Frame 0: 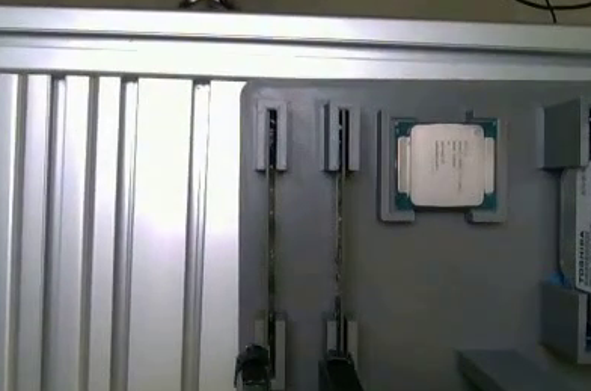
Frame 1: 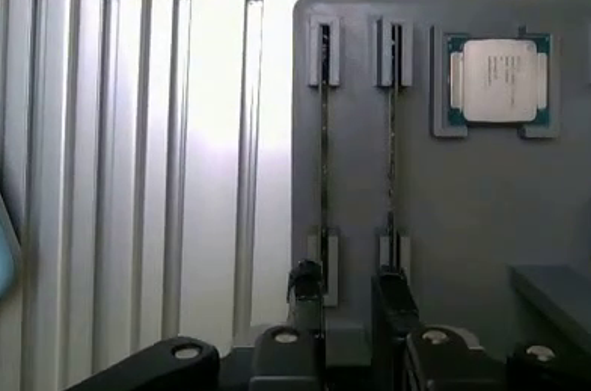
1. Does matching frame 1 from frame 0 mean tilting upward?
no
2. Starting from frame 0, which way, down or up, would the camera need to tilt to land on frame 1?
down
